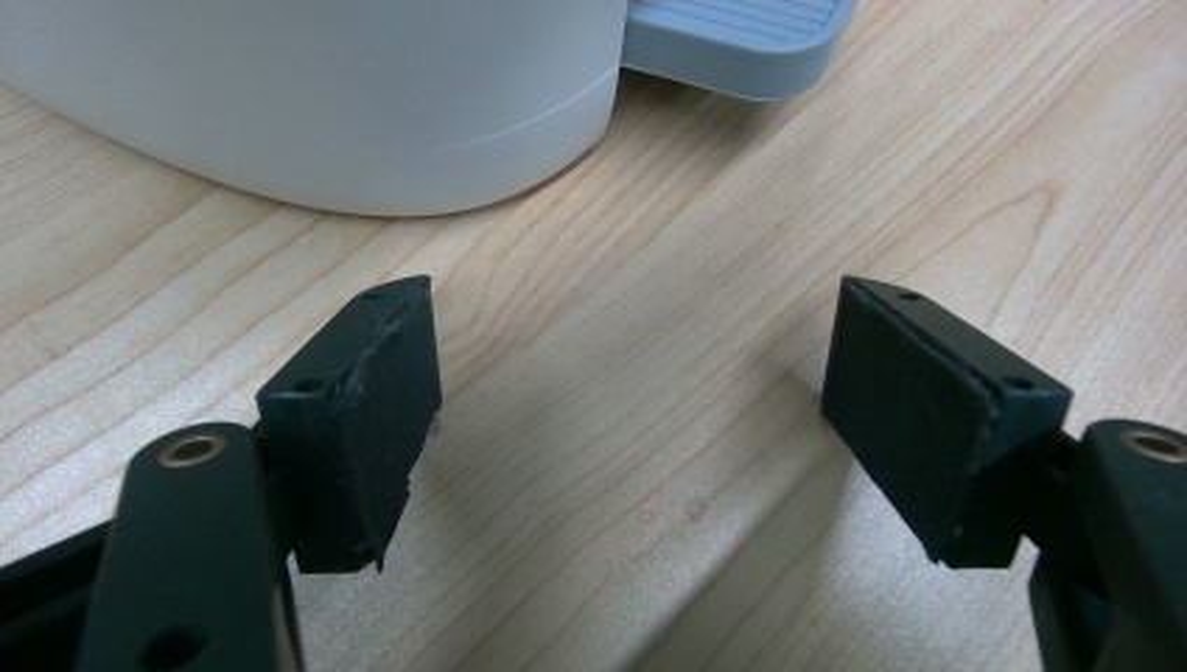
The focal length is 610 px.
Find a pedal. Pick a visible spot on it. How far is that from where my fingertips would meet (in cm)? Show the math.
Where the fingertips would meet: pixel (620, 310), depth ≈ 10.8 cm
Pedal: pixel (734, 43), depth ≈ 10.3 cm
Forward = object depth − fingertip depth = 10.3 − 10.8 = -0.5 cm
Right of the fingertips ≈ 1.9 cm
Down from the fingertips ≈ -4.5 cm
Straight-line distance = √(forward² + right² + down²) = √((-0.5)² + 1.9² + (-4.5)²) = 4.9 cm
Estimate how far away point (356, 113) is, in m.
0.095
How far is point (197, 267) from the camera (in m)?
0.117
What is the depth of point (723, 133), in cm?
13.4
